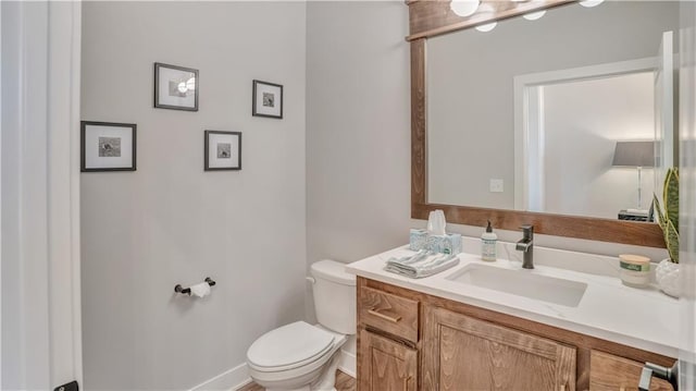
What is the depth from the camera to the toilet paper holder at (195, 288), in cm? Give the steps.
Edge pixels: (174, 292), (216, 282)
Real size across the view ~ 22.0 cm
Apparent size = sqrt((216 - 174)**2 + (292 - 282)**2) = 43 px
Focal length ~ 360 px
Depth = focal length * real size / apparent size = 360 * 22.0 / 43 = 184.2 cm
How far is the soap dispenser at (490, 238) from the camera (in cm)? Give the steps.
Edge pixels: (489, 220), (489, 261)
Real size across the view ~ 17.8 cm
Apparent size = 261 - 220 = 41 px
Depth = focal length * real size / apparent size = 360 * 17.8 / 41 = 156.3 cm
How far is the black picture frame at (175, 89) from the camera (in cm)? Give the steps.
Edge pixels: (175, 65), (175, 110)
Real size across the view ~ 22.3 cm
Apparent size = 110 - 65 = 45 px
Depth = focal length * real size / apparent size = 360 * 22.3 / 45 = 178.4 cm
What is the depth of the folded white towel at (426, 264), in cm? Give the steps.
Edge pixels: (387, 271), (458, 256)
Real size across the view ~ 28.6 cm
Apparent size = sqrt((458 - 387)**2 + (271 - 256)**2) = 73 px
Depth = focal length * real size / apparent size = 360 * 28.6 / 73 = 141.0 cm
